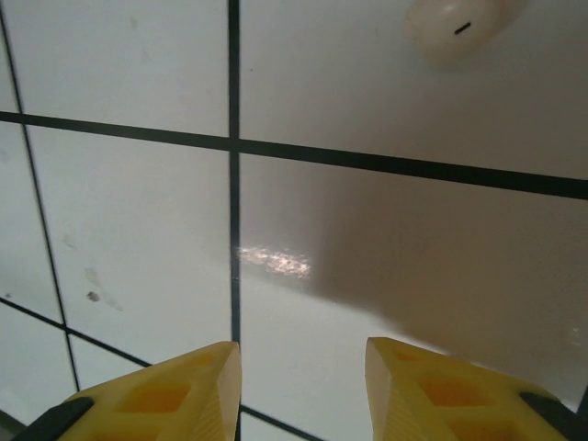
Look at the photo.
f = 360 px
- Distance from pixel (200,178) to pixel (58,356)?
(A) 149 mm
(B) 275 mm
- A
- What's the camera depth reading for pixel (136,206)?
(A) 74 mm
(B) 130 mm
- B
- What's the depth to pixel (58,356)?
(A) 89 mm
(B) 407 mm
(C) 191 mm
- C
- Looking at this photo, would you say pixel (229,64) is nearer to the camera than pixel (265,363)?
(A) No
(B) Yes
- B
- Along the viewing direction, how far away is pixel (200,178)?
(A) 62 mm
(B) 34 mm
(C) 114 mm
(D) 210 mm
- C
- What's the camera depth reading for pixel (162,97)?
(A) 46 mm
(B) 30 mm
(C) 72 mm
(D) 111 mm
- D
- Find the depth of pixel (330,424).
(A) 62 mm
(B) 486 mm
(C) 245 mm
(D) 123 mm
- D
